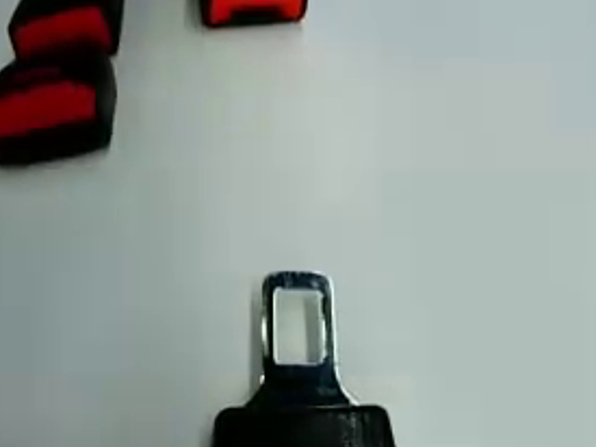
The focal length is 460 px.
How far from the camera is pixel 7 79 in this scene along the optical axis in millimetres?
150

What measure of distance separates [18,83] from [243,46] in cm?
10.6

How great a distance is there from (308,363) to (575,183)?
0.512 ft

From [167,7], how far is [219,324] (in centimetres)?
17.3

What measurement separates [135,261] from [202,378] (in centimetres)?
4.8

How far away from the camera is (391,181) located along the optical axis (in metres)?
0.181

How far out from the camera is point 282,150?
0.602 ft

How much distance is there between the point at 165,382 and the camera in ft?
0.453

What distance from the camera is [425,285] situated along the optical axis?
0.533 feet

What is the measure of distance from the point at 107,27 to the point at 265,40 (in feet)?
0.251

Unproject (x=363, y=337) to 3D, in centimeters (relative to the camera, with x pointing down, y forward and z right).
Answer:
(3.8, 15.1, 2.2)

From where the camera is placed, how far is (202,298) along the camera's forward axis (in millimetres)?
152

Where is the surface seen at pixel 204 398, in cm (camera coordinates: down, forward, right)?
(5.5, 13.7, -3.0)

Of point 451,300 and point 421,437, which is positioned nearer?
point 421,437

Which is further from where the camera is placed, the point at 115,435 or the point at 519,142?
the point at 519,142

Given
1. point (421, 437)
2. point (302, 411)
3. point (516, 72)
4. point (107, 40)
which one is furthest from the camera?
point (516, 72)

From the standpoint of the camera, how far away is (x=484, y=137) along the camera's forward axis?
19.9 centimetres

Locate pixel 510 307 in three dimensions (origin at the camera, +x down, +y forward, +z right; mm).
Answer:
(31, 162, 82)

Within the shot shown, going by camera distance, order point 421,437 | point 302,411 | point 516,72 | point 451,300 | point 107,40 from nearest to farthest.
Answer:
point 302,411 < point 421,437 < point 451,300 < point 107,40 < point 516,72

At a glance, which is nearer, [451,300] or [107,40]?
[451,300]

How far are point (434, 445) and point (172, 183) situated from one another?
134 mm

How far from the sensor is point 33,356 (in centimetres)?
13.6

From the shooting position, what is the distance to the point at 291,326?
147mm
